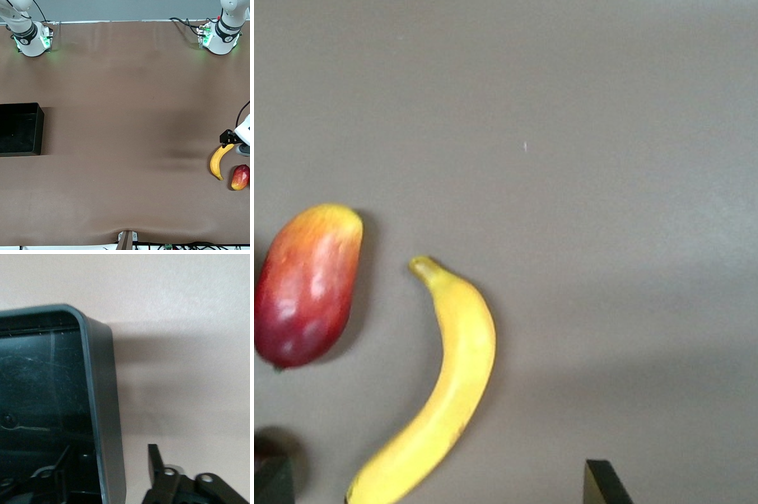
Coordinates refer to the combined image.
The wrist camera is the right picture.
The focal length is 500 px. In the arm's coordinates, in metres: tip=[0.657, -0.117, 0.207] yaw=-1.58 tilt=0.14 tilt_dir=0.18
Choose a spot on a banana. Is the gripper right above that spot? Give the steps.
Banana: at (440, 384)
Where the gripper would land: (462, 401)
Gap right in the image ≈ -0.015 m
Gap up in the image ≈ 0.011 m
Image right, in the arm's axes = (cos(yaw), sin(yaw)) = (cos(-1.58), sin(-1.58)) = (-0.009, -1.000)
Image up, in the arm's axes = (-sin(yaw), cos(yaw)) = (1.000, -0.009)
Move = gap right * image right + gap up * image up = -0.015 * (-0.009, -1.000) + 0.011 * (1.000, -0.009) = (0.011, 0.015) m
New position = tip + move = (0.657, -0.117) + (0.011, 0.015) = (0.668, -0.102) m
Distance to move = sqrt(0.011^2 + 0.015^2) = 0.019 m
Lined up (within 0.02 m)? 0.019 < 0.02, so yes
